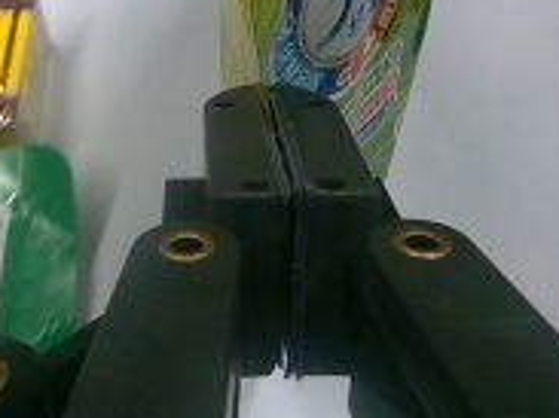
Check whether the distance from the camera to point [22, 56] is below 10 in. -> Yep
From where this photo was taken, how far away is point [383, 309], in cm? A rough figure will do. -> 7 cm
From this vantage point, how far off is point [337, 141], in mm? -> 97 mm
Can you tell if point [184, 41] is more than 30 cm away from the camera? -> Nope
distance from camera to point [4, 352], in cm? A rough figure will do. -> 6 cm
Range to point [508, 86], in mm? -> 226 mm
